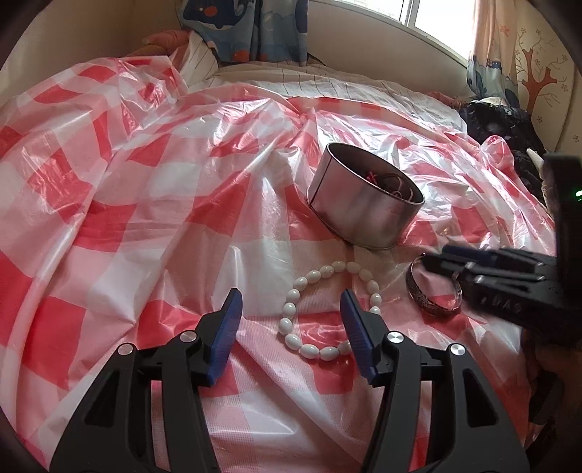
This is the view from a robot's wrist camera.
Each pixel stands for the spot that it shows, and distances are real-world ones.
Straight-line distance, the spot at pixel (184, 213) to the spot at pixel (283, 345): 0.118 m.
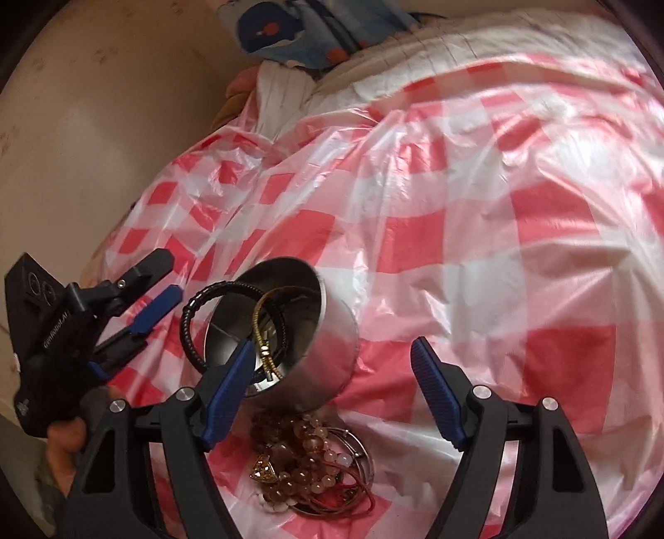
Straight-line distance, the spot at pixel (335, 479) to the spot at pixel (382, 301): 0.123 m.
